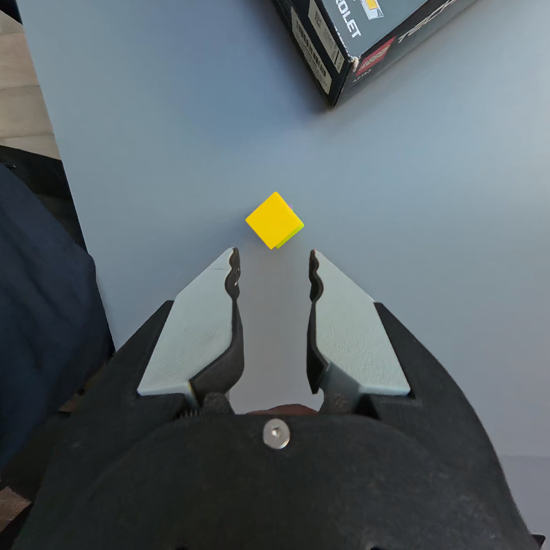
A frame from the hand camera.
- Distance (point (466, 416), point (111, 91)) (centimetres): 33
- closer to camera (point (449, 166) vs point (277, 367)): point (449, 166)
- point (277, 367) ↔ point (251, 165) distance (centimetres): 23
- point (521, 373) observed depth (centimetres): 27
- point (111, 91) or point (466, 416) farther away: point (111, 91)
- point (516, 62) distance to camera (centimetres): 19
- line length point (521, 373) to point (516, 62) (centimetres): 31
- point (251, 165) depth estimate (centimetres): 23
